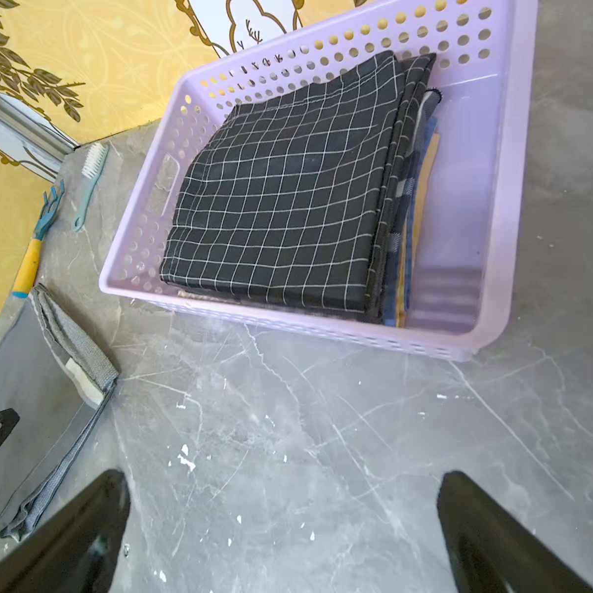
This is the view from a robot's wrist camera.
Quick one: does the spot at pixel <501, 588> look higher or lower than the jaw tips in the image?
Lower.

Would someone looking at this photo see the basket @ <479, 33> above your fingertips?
Yes.

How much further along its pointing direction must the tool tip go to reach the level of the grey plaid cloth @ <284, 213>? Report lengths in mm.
216 millimeters.

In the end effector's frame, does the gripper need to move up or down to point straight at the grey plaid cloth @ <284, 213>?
Up.

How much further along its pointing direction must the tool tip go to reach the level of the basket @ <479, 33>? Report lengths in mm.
260 millimeters.

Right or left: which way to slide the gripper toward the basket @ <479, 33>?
Right.

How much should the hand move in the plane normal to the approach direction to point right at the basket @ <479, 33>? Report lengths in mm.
Right: 159 millimeters, up: 145 millimeters.

